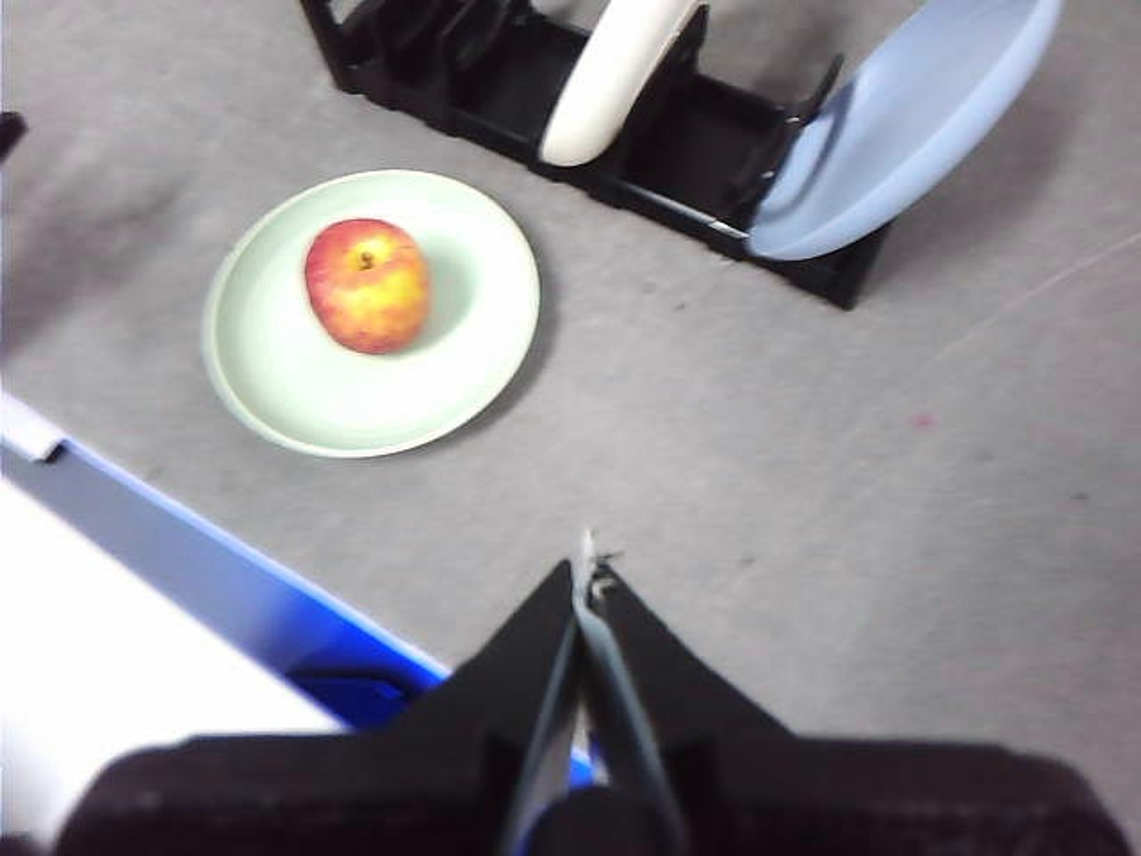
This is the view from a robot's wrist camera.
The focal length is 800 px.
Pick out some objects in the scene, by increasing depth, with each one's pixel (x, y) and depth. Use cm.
1. red yellow apple: [368, 280], 44.0 cm
2. light blue plate: [927, 95], 44.4 cm
3. light green plate: [266, 353], 49.3 cm
4. black dish rack: [696, 154], 54.3 cm

